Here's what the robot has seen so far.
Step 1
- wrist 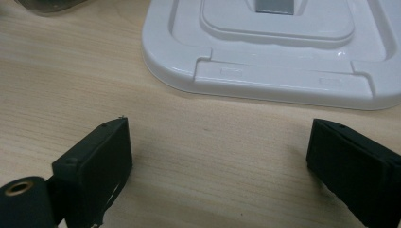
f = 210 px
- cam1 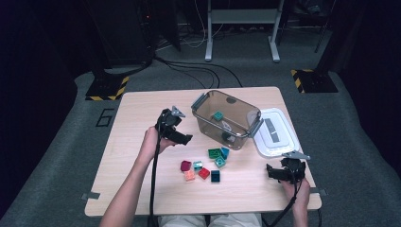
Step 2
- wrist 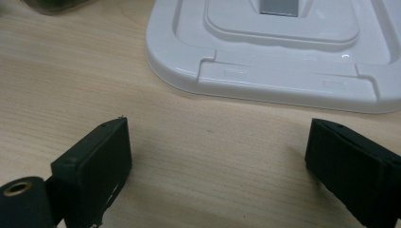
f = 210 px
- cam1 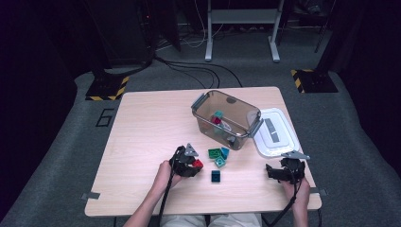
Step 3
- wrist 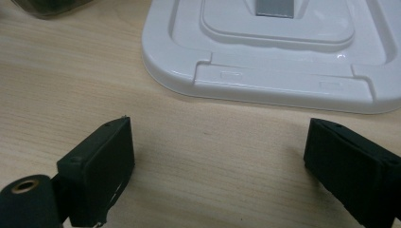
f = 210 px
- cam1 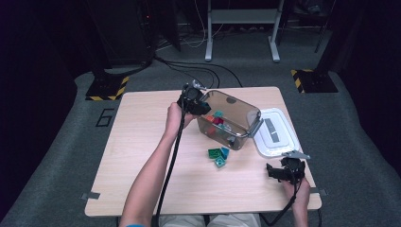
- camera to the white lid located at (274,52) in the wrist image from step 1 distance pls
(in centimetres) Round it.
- 13 cm.
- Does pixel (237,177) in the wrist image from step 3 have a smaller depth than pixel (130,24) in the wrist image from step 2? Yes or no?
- Yes.
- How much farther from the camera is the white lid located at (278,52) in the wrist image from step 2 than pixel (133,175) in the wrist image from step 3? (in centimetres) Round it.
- 3 cm.
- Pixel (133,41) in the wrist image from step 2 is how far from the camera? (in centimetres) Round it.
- 14 cm.
